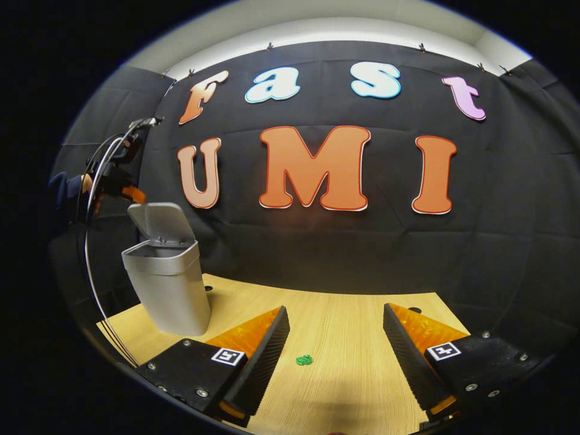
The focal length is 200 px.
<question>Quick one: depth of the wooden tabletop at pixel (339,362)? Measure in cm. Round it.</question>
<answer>31 cm</answer>
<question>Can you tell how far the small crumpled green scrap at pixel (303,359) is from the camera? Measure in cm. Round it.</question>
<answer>33 cm</answer>
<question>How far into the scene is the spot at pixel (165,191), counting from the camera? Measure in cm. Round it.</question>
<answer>78 cm</answer>
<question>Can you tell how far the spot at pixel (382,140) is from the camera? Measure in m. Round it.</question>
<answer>0.49 m</answer>
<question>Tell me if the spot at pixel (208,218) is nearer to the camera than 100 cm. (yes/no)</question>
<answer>yes</answer>
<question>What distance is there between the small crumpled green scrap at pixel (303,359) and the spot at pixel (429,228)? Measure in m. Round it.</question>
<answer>0.57 m</answer>
